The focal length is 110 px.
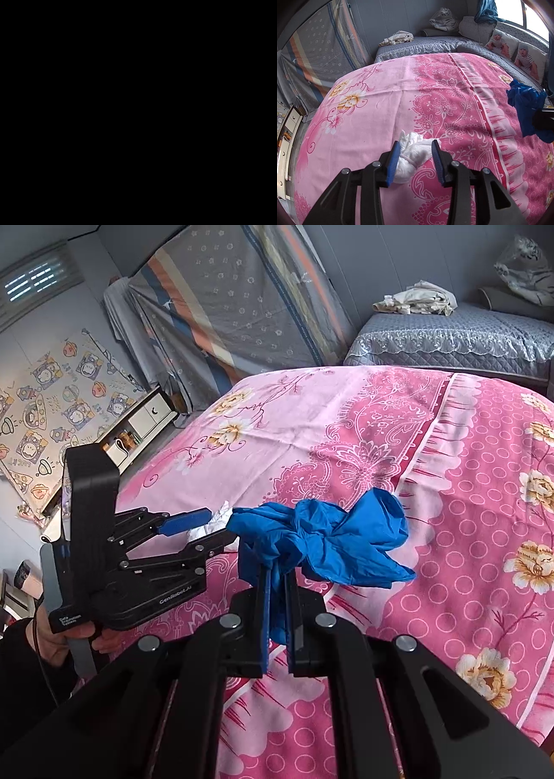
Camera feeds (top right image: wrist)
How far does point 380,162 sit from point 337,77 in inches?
69.84

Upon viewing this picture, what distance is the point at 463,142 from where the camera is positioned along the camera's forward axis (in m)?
0.140

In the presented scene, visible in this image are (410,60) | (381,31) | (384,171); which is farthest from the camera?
(381,31)

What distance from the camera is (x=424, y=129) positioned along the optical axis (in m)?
0.162

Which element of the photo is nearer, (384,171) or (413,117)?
(384,171)

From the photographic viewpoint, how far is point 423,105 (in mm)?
192

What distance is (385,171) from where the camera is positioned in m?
0.073

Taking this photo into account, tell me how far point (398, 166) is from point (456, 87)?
196 millimetres

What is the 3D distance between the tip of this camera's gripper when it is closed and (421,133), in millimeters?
31

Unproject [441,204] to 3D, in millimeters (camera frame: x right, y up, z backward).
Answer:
(31, -103, -92)

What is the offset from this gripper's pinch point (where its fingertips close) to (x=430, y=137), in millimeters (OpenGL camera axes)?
(22, 5, -22)

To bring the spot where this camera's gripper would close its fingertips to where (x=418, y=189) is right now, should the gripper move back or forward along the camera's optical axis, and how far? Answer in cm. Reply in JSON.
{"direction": "back", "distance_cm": 2.1}

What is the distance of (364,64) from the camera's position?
1.279m

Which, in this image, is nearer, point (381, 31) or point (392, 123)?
point (392, 123)

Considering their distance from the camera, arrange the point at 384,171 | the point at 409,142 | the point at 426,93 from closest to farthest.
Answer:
the point at 384,171 → the point at 409,142 → the point at 426,93

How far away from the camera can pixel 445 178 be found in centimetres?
6.6

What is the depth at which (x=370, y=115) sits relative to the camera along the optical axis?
0.197 m

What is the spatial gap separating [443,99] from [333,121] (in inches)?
10.22

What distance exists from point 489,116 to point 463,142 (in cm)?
7.4

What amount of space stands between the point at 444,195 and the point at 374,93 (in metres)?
0.246

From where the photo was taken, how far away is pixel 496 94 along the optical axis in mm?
181

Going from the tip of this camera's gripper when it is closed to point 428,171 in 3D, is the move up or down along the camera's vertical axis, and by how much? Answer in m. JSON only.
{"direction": "down", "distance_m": 0.034}

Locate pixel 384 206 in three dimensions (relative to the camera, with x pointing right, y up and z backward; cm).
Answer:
(-4.1, -11.4, -9.6)

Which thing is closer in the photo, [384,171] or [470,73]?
[384,171]

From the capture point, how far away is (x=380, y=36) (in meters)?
1.395

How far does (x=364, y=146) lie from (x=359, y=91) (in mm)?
171

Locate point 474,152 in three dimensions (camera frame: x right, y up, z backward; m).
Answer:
(0.082, -0.049, -0.127)
